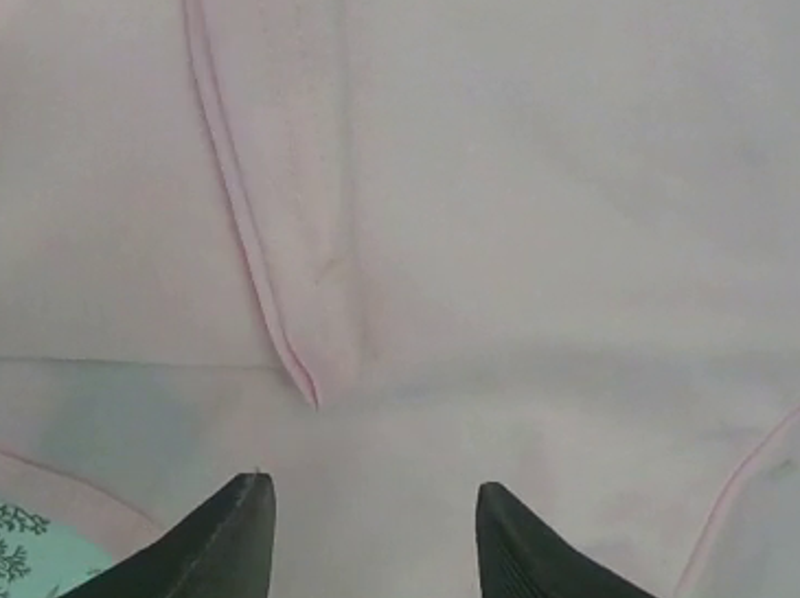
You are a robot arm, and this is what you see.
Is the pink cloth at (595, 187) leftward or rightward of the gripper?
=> right
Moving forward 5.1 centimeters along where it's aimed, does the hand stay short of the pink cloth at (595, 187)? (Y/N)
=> Y
